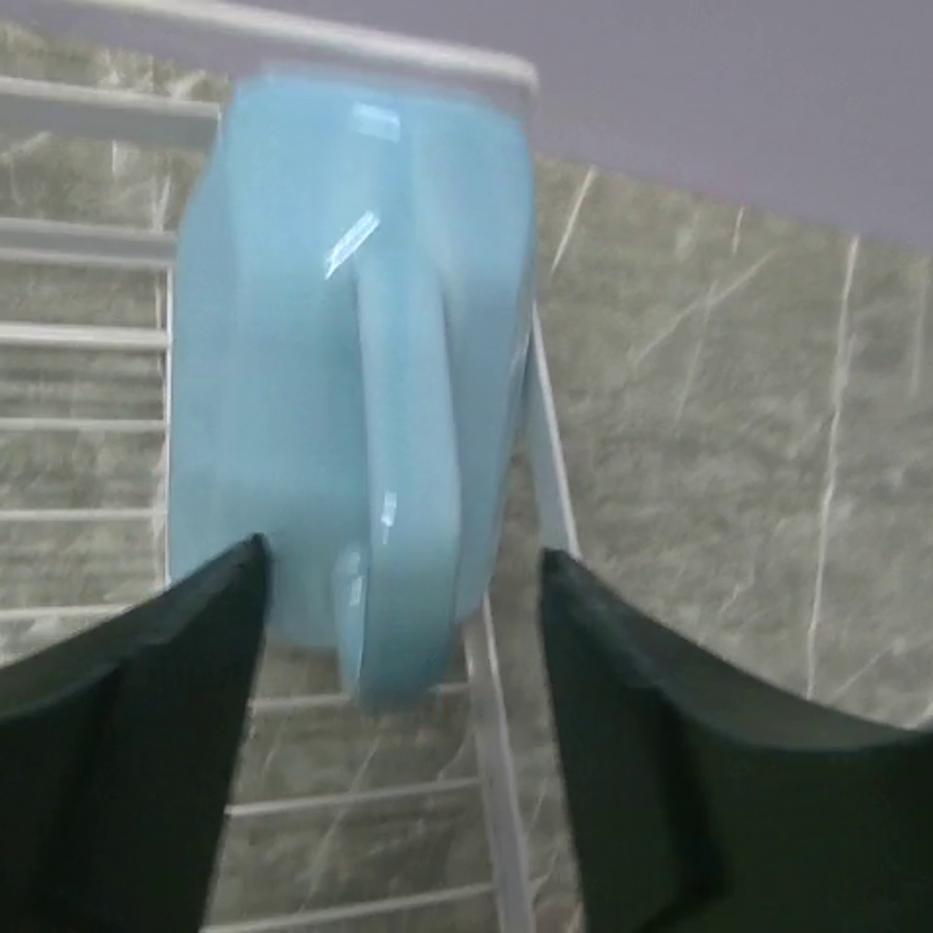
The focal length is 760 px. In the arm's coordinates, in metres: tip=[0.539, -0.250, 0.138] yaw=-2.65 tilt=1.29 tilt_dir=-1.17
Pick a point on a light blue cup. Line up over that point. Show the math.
Light blue cup: at (354, 253)
Going straight down, the gripper lands at: (402, 561)
Offset right in the picture: about -0.019 m
Offset up in the picture: about 0.044 m
Picture right, in the arm's axes = (cos(yaw), sin(yaw)) = (cos(-2.65), sin(-2.65)) = (-0.882, -0.472)
Picture up, in the arm's axes = (-sin(yaw), cos(yaw)) = (0.472, -0.882)
Move = offset right * picture right + offset up * picture up = -0.019 * (-0.882, -0.472) + 0.044 * (0.472, -0.882) = (0.038, -0.030) m
Goal = tip + move = (0.539, -0.250) + (0.038, -0.030) = (0.577, -0.280) m
Distance to move = sqrt(0.038^2 + (-0.030)^2) = 0.048 m
Already lined up (within 0.02 m)? 0.048 >= 0.02, so no
